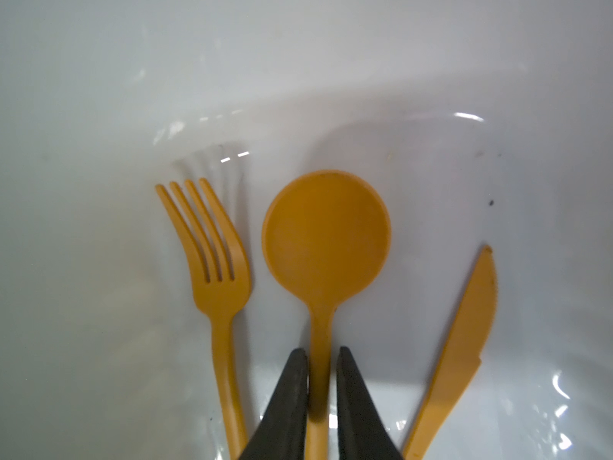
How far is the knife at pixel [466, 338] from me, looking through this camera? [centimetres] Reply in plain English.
The knife at pixel [466, 338] has a depth from the camera of 9 centimetres.
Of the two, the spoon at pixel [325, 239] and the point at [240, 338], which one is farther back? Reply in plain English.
Looking at the spoon at pixel [325, 239] and the point at [240, 338], the one further back is the point at [240, 338].
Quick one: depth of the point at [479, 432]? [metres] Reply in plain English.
The z-distance from the camera to the point at [479, 432] is 0.10 metres.
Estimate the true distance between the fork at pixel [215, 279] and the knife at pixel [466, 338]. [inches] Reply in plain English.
The vector from the fork at pixel [215, 279] to the knife at pixel [466, 338] has a length of 4 inches.
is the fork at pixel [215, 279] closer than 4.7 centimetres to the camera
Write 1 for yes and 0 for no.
0
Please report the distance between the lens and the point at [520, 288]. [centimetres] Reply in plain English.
Measured from the camera, the point at [520, 288] is 9 centimetres away.
